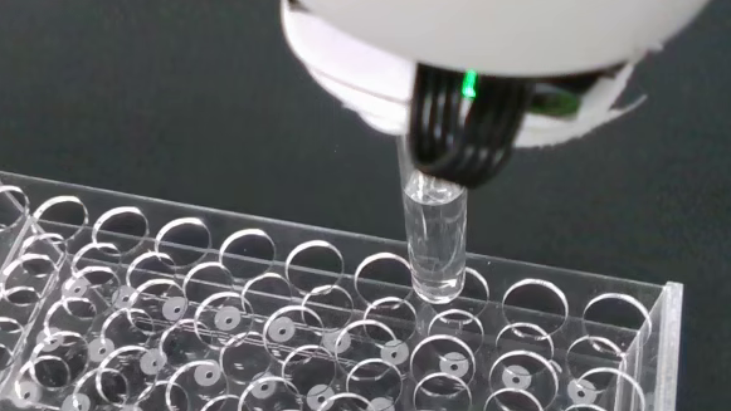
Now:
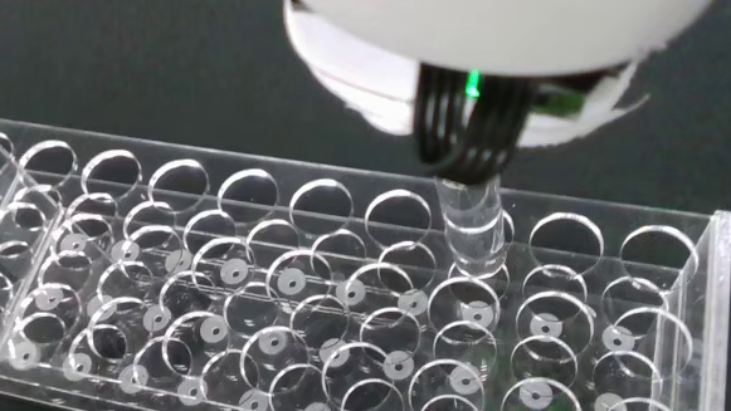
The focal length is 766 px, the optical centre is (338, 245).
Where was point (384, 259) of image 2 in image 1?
[370, 313]
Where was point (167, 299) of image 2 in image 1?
[166, 345]
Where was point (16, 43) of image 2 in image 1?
[25, 96]
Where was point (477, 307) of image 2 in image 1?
[454, 360]
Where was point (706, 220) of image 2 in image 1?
[659, 290]
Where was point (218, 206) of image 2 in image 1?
[218, 260]
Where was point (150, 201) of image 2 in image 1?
[154, 252]
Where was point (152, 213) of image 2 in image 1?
[154, 261]
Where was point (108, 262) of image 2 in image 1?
[111, 308]
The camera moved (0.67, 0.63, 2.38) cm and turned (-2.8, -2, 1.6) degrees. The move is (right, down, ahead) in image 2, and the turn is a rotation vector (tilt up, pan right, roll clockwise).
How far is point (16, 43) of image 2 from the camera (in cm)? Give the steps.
Same point in image 1: (25, 96)
Lens distortion: small
Without the rotation = (25, 96) rotated by (2.8, 2, -1.6) degrees = (48, 68)
Shift in x = 48 - 16 = 32 px
Pixels from centre = 48 - 338 = -290 px
Depth = (focal length * move right - pixels from centre * move ahead) / shift = (766 * 0.67 - (-290) * 2.38) / 32 = (513.22 - (-690.2)) / 32 = 1203.42 / 32 = 37.6 cm
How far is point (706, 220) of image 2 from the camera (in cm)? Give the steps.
Same point in image 1: (659, 290)
Lens distortion: small
Without the rotation = (659, 290) rotated by (2.8, 2, -1.6) degrees = (691, 243)
Shift in y = 243 - 220 = 23 px
Pixels from centre = 243 - 245 = -2 px
Depth = (focal length * move down - pixels from centre * move ahead) / shift = (766 * 0.63 - (-2) * 2.38) / 23 = (482.58 - (-4.76)) / 23 = 487.34 / 23 = 21.2 cm
